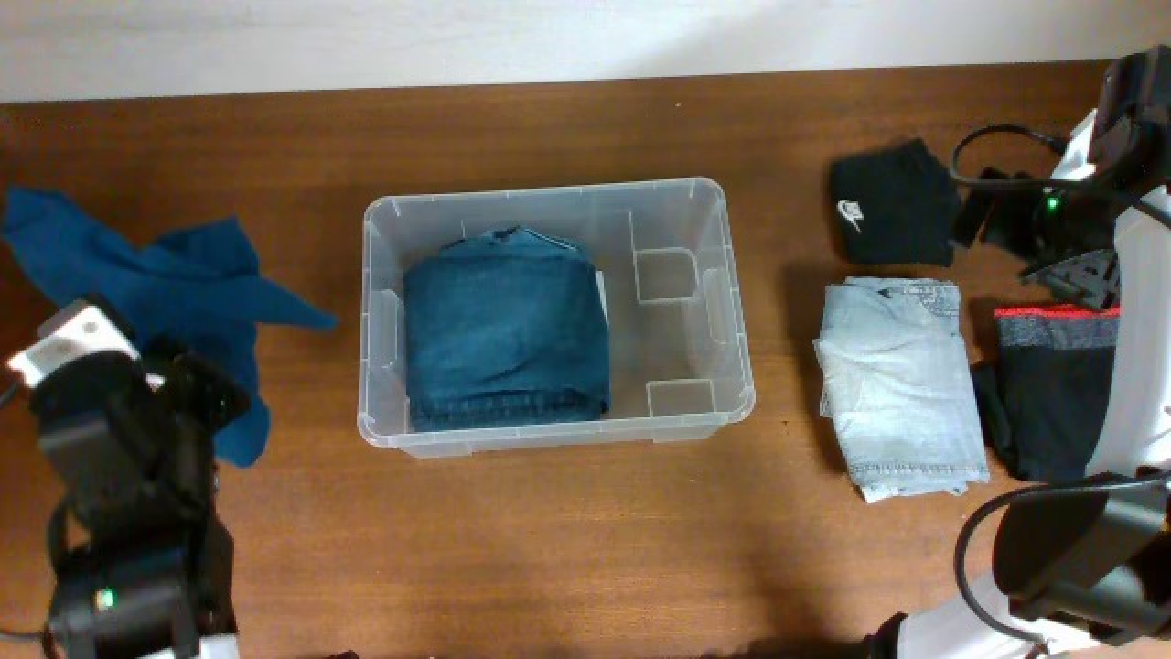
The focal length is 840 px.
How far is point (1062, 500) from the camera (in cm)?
46.2
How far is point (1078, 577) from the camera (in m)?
0.457
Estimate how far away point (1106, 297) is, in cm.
67.7
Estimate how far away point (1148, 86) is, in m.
0.558
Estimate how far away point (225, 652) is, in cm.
46.0
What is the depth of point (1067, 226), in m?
0.608
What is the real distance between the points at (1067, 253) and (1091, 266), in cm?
4.8
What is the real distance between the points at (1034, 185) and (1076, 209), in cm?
8.3
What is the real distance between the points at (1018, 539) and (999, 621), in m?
0.072
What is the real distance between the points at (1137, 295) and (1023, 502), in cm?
13.8
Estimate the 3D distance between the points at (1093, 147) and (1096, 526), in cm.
31.2
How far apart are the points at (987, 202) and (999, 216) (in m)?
0.027
